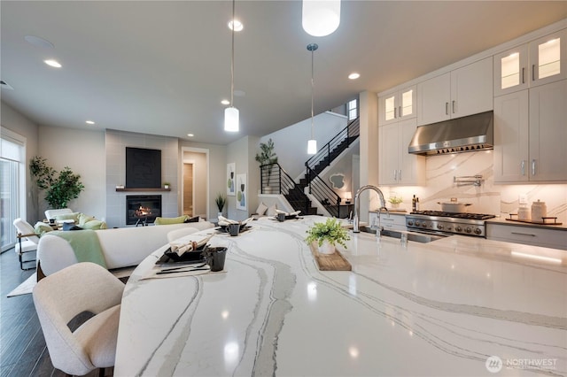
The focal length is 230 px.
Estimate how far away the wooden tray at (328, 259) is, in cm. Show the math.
Edges: (309, 245), (351, 270)
True size ≈ 24.3 cm
Size in the image = √((351 − 309)² + (270 − 245)²) = 49 px
Distance from the camera = focal length × true size ÷ size in the image = 230 × 24.3 ÷ 49 = 114.1 cm
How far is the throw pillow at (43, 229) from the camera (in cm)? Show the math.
Edges: (35, 232), (49, 225)
True size ≈ 24.6 cm
Size in the image = √((49 − 35)² + (232 − 225)²) = 16 px
Distance from the camera = focal length × true size ÷ size in the image = 230 × 24.6 ÷ 16 = 353.6 cm
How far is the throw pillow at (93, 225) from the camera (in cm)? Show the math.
Edges: (79, 226), (107, 226)
True size ≈ 36.1 cm
Size in the image = 107 − 79 = 28 px
Distance from the camera = focal length × true size ÷ size in the image = 230 × 36.1 ÷ 28 = 296.5 cm
